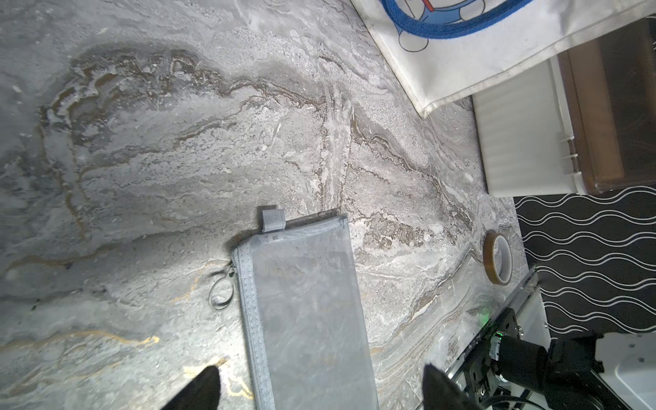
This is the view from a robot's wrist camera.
Input: How far is the tape roll at <498, 257> from where the picture was taken in m? Roughly is fine.
Output: 0.47
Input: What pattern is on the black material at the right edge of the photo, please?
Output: White wavy lines
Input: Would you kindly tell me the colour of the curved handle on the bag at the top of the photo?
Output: The curved handle is blue.
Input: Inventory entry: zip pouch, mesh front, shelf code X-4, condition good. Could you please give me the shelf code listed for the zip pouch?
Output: X-4
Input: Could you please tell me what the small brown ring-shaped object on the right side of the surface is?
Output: A roll of tape
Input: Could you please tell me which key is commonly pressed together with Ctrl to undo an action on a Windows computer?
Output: The Z key
